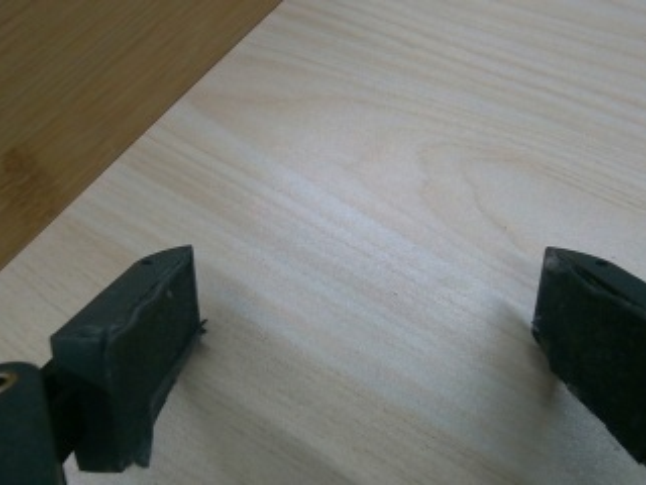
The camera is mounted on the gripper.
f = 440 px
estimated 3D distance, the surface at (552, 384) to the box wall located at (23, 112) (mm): 133
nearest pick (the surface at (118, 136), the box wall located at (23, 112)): box wall located at (23, 112)
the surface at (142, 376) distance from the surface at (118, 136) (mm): 84
